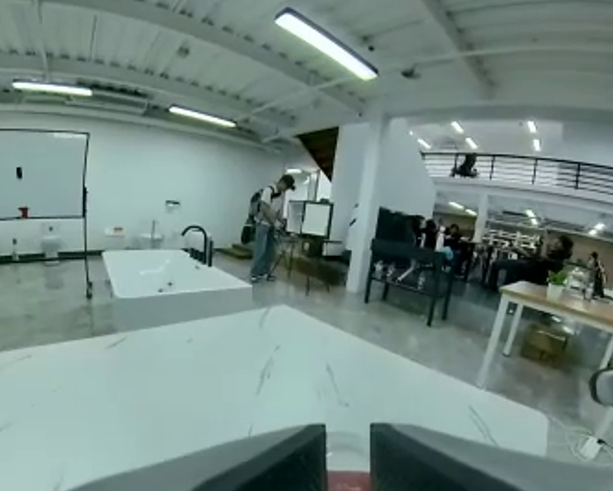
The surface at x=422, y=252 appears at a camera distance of 3.06 meters.
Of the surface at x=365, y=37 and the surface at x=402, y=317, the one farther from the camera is the surface at x=402, y=317.
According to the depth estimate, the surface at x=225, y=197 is 6.06 meters from the camera.
